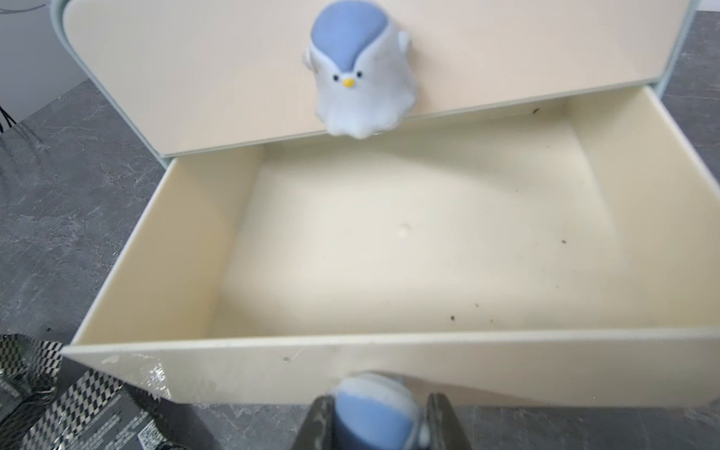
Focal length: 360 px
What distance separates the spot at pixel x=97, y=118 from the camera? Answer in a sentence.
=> That's 43.7cm.
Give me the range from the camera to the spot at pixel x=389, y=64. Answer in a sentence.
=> It's about 8.7cm away.
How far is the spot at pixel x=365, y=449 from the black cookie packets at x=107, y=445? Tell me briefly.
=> 16.0cm
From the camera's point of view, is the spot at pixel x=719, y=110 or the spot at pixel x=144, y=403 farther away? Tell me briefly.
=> the spot at pixel x=719, y=110
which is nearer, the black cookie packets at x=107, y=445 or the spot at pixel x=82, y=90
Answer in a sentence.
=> That's the black cookie packets at x=107, y=445.
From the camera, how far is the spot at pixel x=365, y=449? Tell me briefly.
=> 8.3cm or so.
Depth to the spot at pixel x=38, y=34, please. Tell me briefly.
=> 52.3cm from the camera.
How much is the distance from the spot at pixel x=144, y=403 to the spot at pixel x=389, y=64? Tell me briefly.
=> approx 19.5cm
